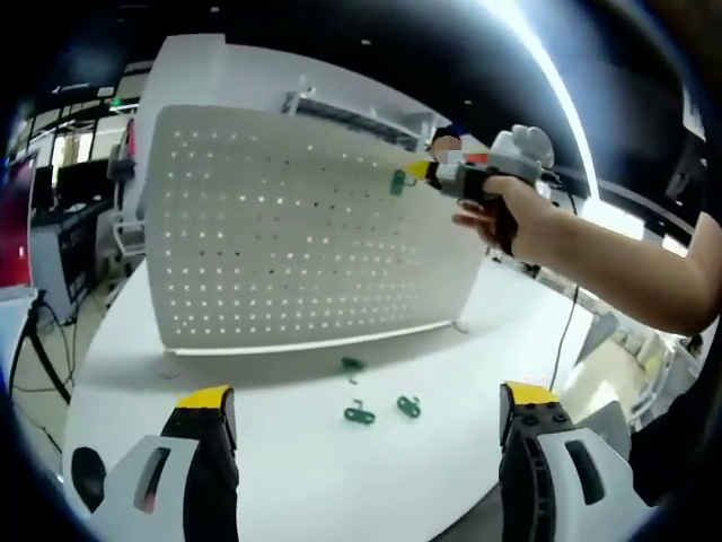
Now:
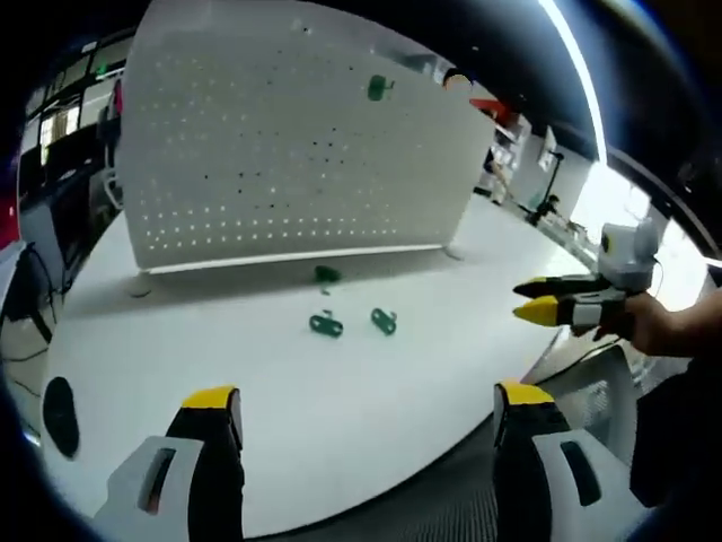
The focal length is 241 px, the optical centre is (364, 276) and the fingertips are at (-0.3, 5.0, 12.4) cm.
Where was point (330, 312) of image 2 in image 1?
[360, 402]
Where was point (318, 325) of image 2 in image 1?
[352, 416]
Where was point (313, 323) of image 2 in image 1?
[347, 415]
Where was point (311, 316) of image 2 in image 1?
[345, 409]
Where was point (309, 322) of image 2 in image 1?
[343, 414]
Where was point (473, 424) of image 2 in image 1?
[487, 489]
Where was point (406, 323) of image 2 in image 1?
[429, 405]
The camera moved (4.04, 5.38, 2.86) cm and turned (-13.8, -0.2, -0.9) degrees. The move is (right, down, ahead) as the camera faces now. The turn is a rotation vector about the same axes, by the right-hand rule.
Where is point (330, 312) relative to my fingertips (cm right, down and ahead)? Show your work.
Match in image 1: (360, 402)
Lens distortion: small
Without the rotation = (360, 402) rotated by (13.8, 0.2, 0.9) degrees = (360, 335)
Shift in x = 360 - 330 = 30 px
Pixels from centre = 360 - 364 = -4 px
Depth = (focal length × move right - pixels from centre × move ahead) / shift = (241 × 4.04 - (-4) × 2.86) / 30 = (973.64 - (-11.44)) / 30 = 985.08 / 30 = 32.8 cm
Right of the camera = (x - centre x) × depth / focal length = (330 - 364) × 32.8 / 241 = -4.6 cm
Down from the camera = (y - centre y) × depth / focal length = (312 - 276) × 32.8 / 241 = 4.9 cm
Offset = (right, down, depth) - fingertips = (-4.6, 4.9, 32.8) - (-0.3, 5.0, 12.4) = (-4.3, -0.1, 20.4) cm
Would the fingertips close on that exact spot? no
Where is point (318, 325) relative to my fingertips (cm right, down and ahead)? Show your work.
Match in image 1: (352, 416)
Lens distortion: significant, but it mostly cancels in the depth
Without the rotation = (352, 416) rotated by (13.8, 0.2, 0.9) degrees = (352, 347)
Shift in x = 352 - 318 = 34 px
Pixels from centre = 352 - 364 = -12 px
Depth = (focal length × move right - pixels from centre × move ahead) / shift = (241 × 4.04 - (-12) × 2.86) / 34 = (973.64 - (-34.32)) / 34 = 1007.96 / 34 = 29.6 cm
Right of the camera ≈ -5.9 cm
Down from the camera ≈ 6.3 cm
Offset = (right, down, depth) - fingertips = (-5.9, 6.3, 29.6) - (-0.3, 5.0, 12.4) = (-5.6, 1.3, 17.2) cm
Would the fingertips close on that exact spot? no
